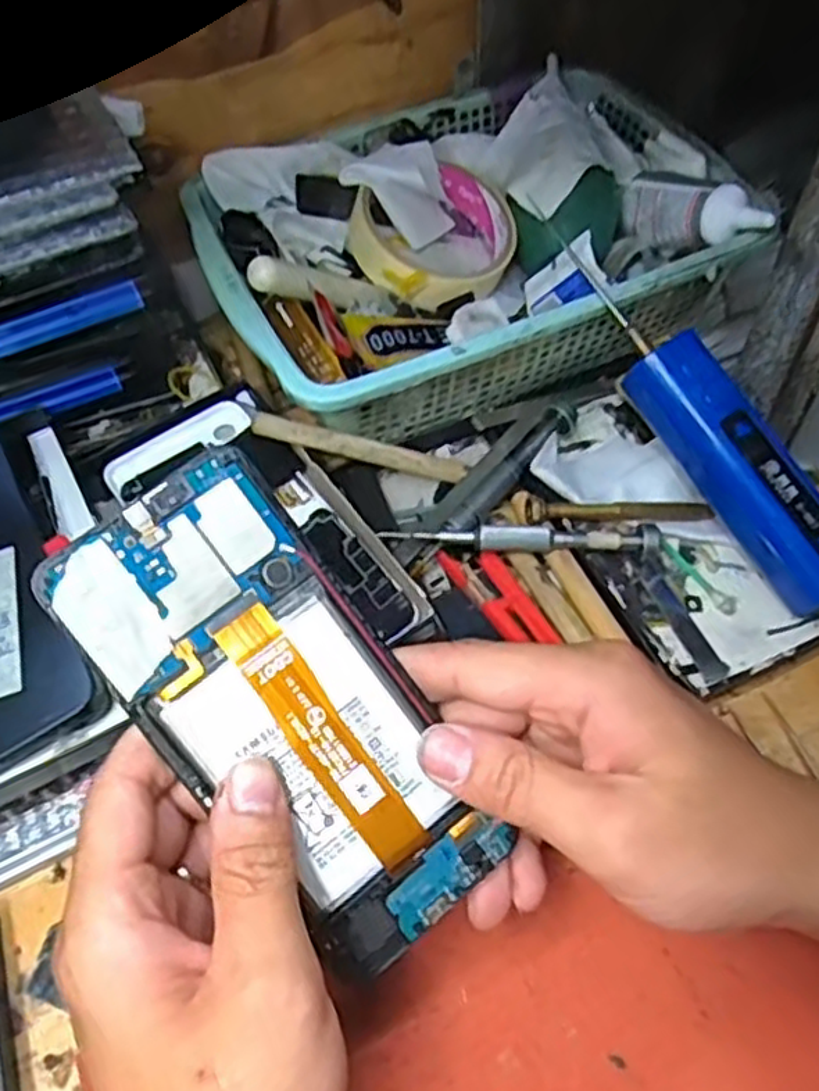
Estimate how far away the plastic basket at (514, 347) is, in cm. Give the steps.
Edges: (238, 336), (730, 166)
Physical size across the view ≈ 28.2 cm
Apparent size = √((730 - 238)² + (336 - 166)²) = 521 px
Focal length ≈ 840 px
Distance from the camera = focal length × physical size / apparent size = 840 × 28.2 / 521 = 45.5 cm
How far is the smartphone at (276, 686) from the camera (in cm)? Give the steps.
Edges: (125, 508), (441, 917)
Physical size across the view ≈ 15.9 cm
Apparent size = √((441 - 125)² + (917 - 508)²) = 517 px
Distance from the camera = focal length × physical size / apparent size = 840 × 15.9 / 517 = 25.8 cm
